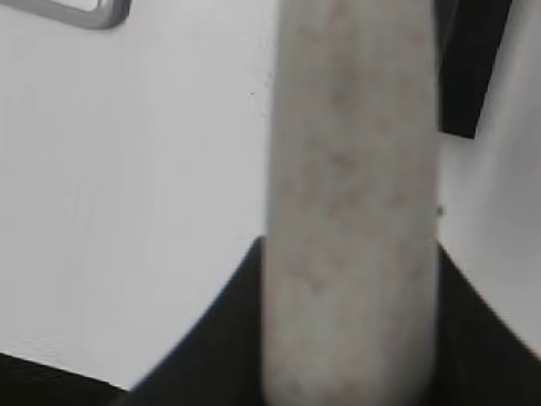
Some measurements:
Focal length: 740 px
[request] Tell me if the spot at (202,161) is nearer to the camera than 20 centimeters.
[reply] No
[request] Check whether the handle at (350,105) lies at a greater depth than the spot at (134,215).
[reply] No
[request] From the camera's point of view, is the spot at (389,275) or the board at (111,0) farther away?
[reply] The board at (111,0)
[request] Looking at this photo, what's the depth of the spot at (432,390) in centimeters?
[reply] Around 8.7 centimeters
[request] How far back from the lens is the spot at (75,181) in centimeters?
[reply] Around 35.5 centimeters
